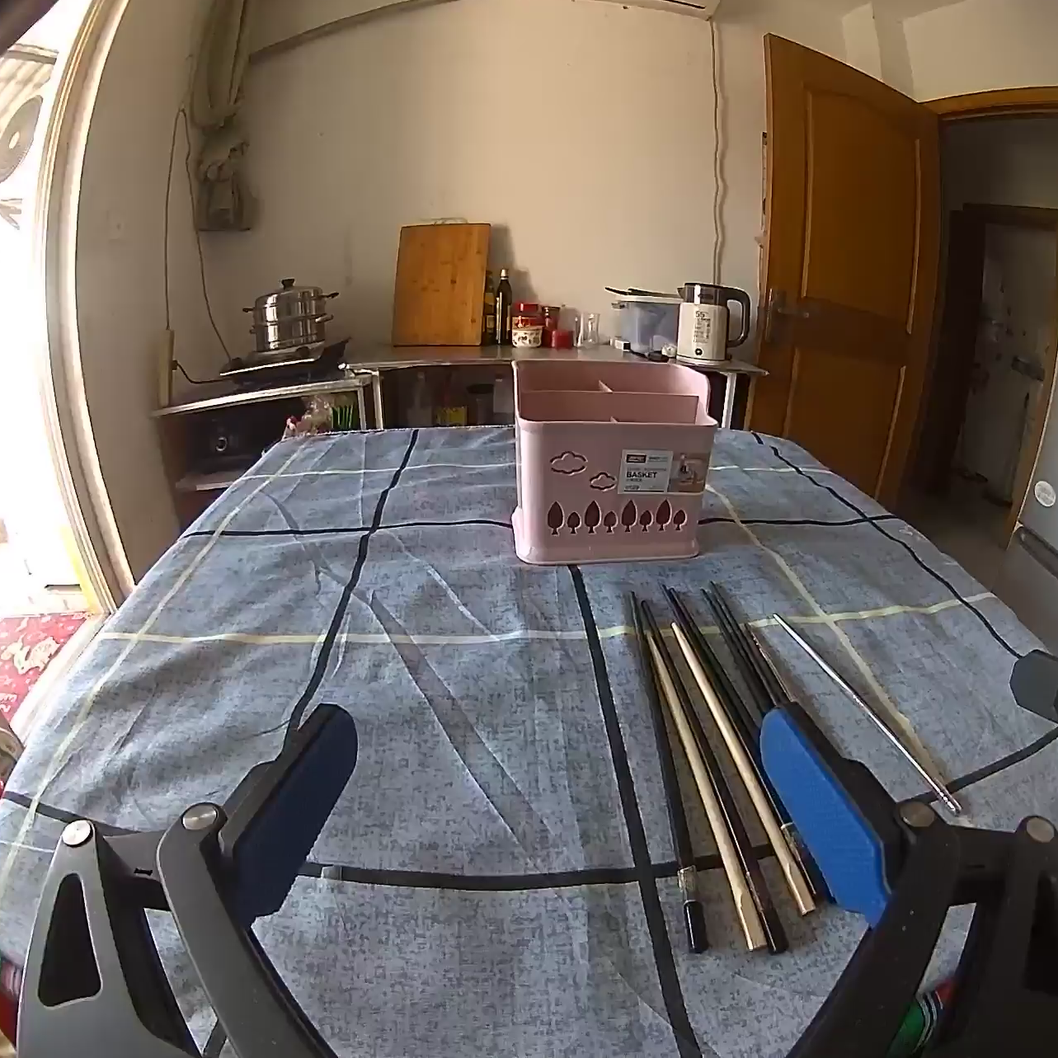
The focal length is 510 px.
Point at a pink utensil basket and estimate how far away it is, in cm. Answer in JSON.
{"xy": [610, 472], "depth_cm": 36.0}
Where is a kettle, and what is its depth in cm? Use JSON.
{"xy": [712, 319], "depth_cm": 125.2}
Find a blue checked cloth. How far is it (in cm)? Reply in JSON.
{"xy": [420, 647], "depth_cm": 29.1}
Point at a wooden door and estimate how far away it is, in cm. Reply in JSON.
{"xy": [842, 265], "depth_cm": 126.3}
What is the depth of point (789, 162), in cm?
108.3
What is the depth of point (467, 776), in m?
0.22
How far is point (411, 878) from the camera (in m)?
0.17
